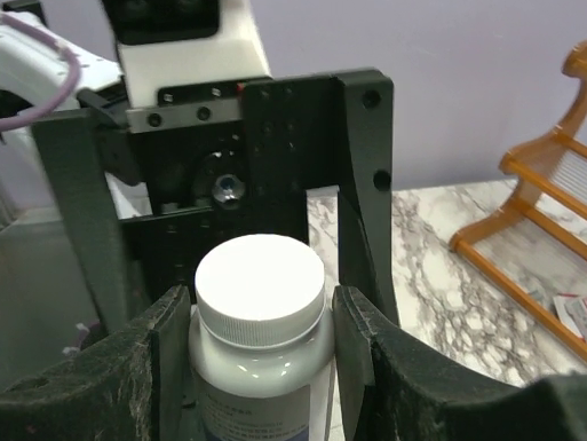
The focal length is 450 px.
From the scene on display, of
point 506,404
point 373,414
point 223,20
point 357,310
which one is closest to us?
point 506,404

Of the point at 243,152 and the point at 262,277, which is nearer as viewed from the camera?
the point at 262,277

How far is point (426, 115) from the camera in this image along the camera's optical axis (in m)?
0.775

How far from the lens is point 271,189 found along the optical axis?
201mm

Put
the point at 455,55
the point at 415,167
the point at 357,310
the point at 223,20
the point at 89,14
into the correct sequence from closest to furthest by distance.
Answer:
1. the point at 357,310
2. the point at 223,20
3. the point at 89,14
4. the point at 455,55
5. the point at 415,167

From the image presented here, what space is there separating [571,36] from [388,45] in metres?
0.315

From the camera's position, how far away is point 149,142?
0.188 metres

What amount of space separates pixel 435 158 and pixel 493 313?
1.076 ft

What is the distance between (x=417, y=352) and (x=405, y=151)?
764 millimetres

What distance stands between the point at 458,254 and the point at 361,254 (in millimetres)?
571

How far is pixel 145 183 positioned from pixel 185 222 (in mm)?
24

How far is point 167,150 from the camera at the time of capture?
191 millimetres

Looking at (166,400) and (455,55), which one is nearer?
(166,400)

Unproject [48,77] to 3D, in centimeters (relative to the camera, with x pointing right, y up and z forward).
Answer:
(-18.8, 11.0, 34.4)

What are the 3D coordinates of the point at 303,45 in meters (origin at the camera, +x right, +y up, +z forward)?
(0.014, 0.248, 0.649)

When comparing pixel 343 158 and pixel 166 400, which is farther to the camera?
pixel 343 158

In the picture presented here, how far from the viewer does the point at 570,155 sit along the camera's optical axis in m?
0.652

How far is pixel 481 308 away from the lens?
627 mm

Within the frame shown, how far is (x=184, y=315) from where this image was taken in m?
0.125

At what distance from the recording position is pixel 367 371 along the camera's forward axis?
87 mm

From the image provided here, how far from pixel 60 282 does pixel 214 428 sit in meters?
0.565

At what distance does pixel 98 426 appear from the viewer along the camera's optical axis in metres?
0.063

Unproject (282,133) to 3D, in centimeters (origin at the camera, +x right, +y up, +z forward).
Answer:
(-0.5, 3.7, 19.2)
